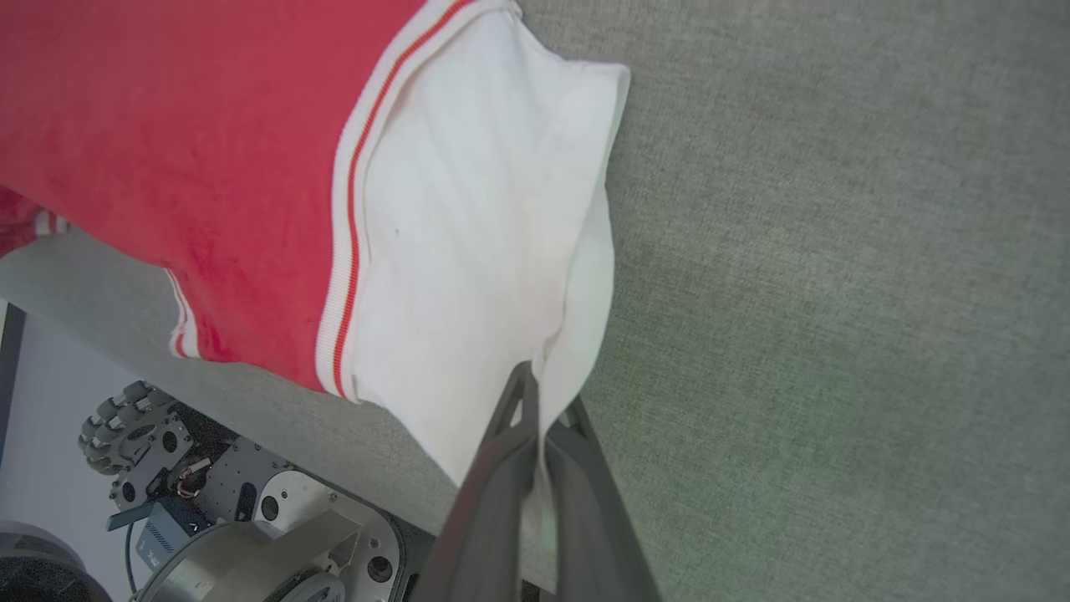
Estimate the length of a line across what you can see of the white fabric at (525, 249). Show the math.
Real size ≈ 8.2 cm
Edges: (367, 237), (612, 256)
Size in the image = √((612 - 367)² + (256 - 237)²) = 246 px
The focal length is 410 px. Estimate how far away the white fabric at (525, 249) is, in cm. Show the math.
Depth = focal length × real size / size in the image = 410 × 8.2 / 246 = 13.7 cm
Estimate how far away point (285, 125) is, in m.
0.152
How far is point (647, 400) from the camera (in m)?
0.127
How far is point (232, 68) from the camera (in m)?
0.158
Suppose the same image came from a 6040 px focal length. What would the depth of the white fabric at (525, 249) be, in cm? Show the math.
Depth = focal length × real size / size in the image = 6040 × 8.2 / 246 = 201.3 cm
